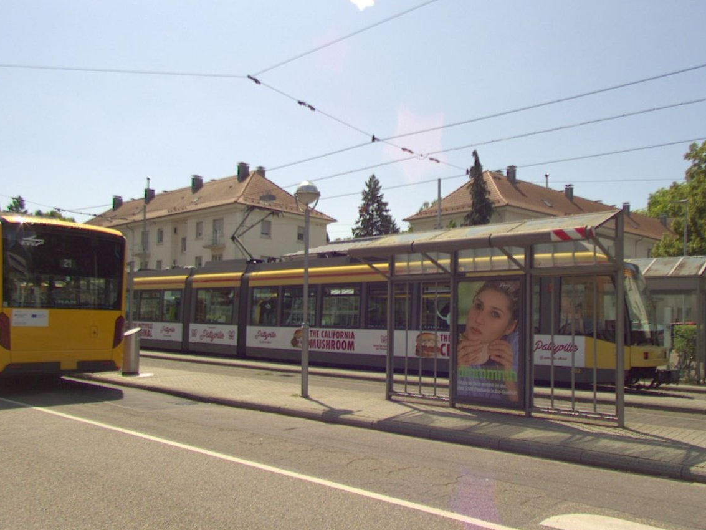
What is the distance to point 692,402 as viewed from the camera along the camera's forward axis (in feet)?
39.9

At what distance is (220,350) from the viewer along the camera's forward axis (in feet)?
69.8

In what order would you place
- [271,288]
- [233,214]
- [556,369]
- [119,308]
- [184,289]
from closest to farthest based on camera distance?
[556,369] < [119,308] < [271,288] < [184,289] < [233,214]

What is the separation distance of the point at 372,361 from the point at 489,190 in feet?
125

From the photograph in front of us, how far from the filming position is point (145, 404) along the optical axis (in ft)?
36.5

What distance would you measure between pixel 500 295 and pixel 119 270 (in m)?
7.73

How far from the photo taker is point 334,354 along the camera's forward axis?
1758cm

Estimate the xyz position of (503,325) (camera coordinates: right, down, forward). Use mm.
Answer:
(2194, 861, 8952)

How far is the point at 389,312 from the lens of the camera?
34.3 ft

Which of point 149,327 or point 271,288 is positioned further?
point 149,327

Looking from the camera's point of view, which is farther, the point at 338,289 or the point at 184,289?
the point at 184,289

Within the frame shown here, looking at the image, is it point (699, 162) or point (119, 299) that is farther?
point (699, 162)

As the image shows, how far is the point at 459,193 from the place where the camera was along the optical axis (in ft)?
180

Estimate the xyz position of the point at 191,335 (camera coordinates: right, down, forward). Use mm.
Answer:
(-5864, 2519, 22663)

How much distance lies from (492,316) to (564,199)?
56.3 metres

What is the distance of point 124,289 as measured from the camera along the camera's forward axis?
13.0 metres

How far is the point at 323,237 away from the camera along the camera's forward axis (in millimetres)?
57320

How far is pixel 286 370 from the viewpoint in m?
17.7

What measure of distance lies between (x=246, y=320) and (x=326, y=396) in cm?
970

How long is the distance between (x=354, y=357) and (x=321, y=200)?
22.2 ft

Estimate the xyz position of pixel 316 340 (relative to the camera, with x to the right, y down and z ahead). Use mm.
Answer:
(-1058, 2139, 18162)

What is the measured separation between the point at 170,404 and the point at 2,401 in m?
2.88

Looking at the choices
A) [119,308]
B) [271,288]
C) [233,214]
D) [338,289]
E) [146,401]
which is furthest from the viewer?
[233,214]
